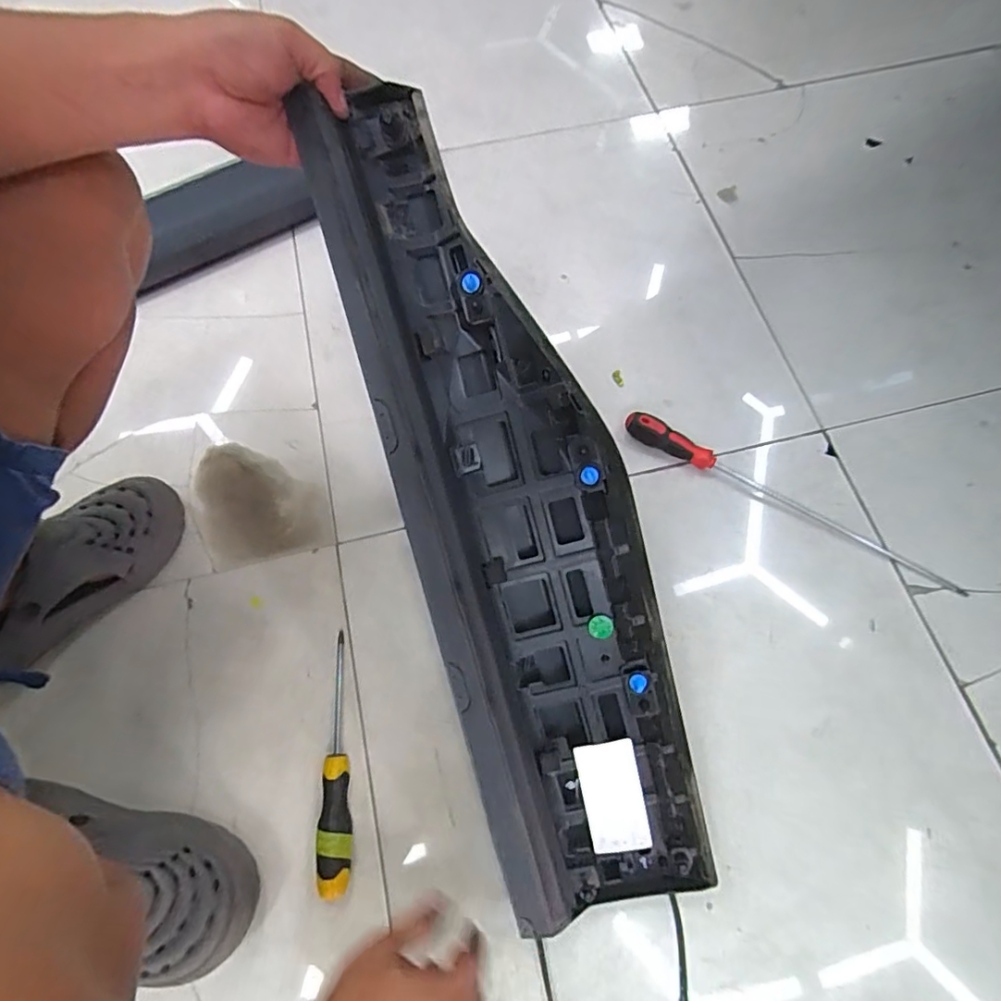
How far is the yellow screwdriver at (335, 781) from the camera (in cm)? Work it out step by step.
Opposite edges: (338, 632), (338, 899)
Physical size across the line of sight ~ 25.8 cm
Apparent size = 899 - 632 = 267 px
Focal length ~ 550 px
Distance = focal length * physical size / apparent size = 550 * 25.8 / 267 = 53.1 cm
